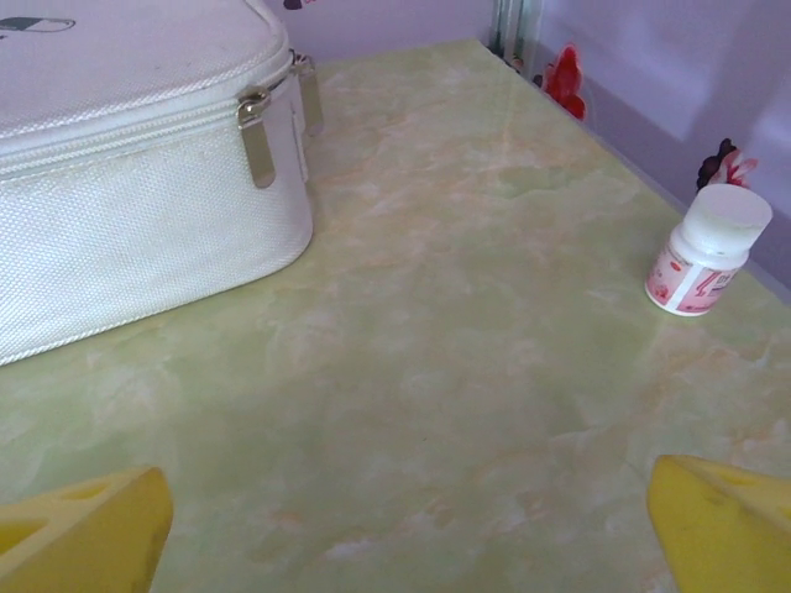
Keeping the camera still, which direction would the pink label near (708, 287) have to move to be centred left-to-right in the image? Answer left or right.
left
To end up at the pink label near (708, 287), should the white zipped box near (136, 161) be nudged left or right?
right
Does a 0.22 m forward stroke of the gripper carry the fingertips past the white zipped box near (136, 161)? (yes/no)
yes
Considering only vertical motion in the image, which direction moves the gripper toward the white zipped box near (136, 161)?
up
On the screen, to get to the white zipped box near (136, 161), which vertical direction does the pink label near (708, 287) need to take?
up
